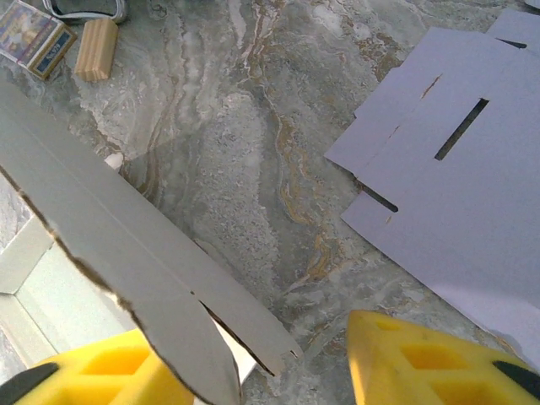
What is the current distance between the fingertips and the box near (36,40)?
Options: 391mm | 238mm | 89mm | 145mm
391mm
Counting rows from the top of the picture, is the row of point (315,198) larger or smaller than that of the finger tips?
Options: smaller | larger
smaller
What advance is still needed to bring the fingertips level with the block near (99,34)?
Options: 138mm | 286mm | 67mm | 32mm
286mm
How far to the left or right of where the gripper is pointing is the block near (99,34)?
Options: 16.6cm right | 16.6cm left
16.6cm left
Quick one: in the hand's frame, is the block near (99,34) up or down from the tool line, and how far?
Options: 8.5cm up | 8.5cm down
8.5cm up
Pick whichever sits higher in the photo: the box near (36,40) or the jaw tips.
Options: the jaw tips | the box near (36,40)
the box near (36,40)
